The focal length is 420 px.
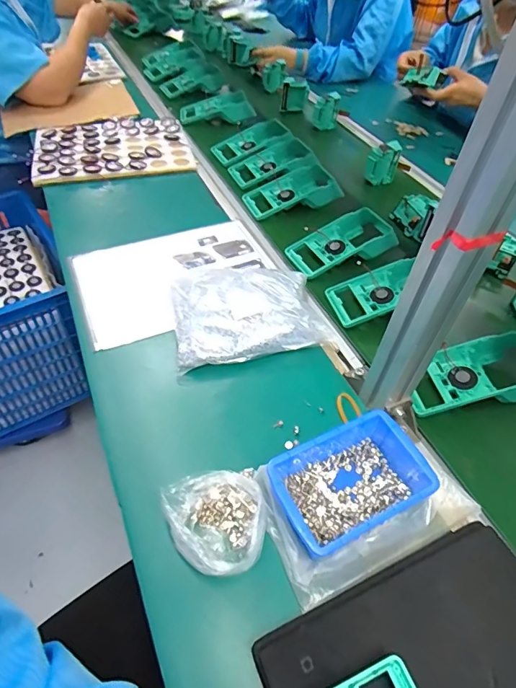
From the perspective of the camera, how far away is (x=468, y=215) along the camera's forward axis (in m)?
0.31

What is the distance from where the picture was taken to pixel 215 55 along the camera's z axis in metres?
1.46

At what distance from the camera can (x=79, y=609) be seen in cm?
53.3

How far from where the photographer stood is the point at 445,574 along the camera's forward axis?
1.241 feet

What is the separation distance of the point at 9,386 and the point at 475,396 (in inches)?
39.73

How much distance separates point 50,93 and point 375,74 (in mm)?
1002

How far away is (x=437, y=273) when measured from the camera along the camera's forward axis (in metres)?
0.35

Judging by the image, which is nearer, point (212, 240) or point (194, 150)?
point (212, 240)

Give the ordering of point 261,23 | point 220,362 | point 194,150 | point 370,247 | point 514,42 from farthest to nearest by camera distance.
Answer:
point 261,23, point 194,150, point 370,247, point 220,362, point 514,42

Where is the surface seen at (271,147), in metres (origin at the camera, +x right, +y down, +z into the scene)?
(0.029, -0.428, 0.917)

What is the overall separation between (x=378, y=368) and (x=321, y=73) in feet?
3.83

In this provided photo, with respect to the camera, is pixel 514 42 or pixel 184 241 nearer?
pixel 514 42

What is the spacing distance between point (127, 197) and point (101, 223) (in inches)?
3.25

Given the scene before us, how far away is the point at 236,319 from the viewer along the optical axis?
21.94 inches

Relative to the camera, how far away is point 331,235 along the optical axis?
0.75 meters

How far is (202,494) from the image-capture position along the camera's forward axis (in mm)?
437

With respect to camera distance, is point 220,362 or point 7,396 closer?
point 220,362

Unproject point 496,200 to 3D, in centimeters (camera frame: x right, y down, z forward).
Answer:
(16.7, -10.0, 29.4)

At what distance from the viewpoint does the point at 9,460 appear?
118.2 cm

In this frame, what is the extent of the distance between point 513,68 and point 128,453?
0.48 meters

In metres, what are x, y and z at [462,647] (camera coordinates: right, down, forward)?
(0.167, 0.248, 0.344)

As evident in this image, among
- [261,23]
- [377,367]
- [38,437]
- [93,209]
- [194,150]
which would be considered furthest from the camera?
[261,23]

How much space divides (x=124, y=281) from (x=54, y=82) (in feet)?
2.26
